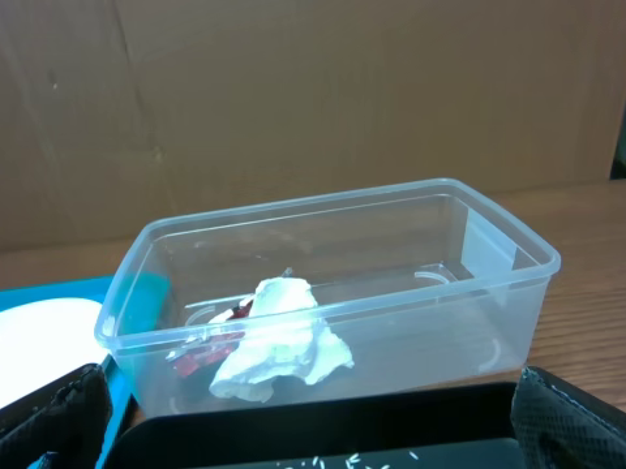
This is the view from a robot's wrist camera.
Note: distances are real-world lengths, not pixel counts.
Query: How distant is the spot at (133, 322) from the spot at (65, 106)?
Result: 37.2 centimetres
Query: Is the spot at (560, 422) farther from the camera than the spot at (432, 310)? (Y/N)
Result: N
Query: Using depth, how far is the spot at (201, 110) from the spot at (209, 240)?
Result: 21.9 centimetres
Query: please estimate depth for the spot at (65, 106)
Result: 53.9 centimetres
